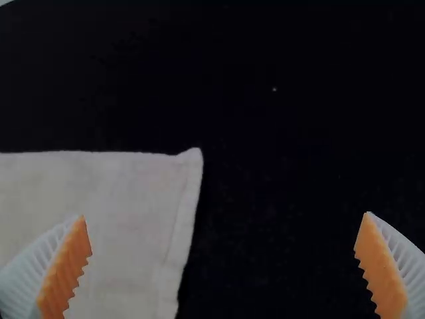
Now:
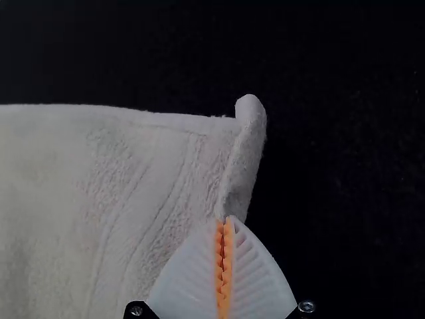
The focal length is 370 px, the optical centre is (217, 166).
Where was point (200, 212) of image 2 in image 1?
[133, 195]
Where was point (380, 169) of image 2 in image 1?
[226, 165]
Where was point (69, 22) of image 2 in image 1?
[20, 91]
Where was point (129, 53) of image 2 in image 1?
[74, 115]
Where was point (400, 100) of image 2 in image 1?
[237, 129]
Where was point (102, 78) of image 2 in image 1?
[57, 131]
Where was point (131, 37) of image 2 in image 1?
[73, 104]
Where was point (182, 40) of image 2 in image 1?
[109, 107]
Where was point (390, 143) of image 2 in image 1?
[232, 152]
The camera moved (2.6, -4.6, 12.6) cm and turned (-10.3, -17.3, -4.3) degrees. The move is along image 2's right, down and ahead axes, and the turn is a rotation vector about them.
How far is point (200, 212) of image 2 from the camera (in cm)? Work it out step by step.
Same point in image 1: (133, 195)
Lens distortion: small
Corrected for the turn = (133, 195) rotated by (10.3, 17.3, 4.3) degrees = (247, 126)
Disparity in y = 126 - 212 = -86 px
Pixels from centre = 126 - 166 = -40 px
Depth = (focal length * move down - pixels from centre * move ahead) / disparity = (370 * (-4.6) - (-40) * 12.6) / (-86) = (-1702 - (-504)) / (-86) = -1198 / (-86) = 13.9 cm
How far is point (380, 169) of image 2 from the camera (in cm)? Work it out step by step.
Same point in image 1: (226, 165)
Lens distortion: too large to triangulate
Estimated depth ~ 12.9 cm
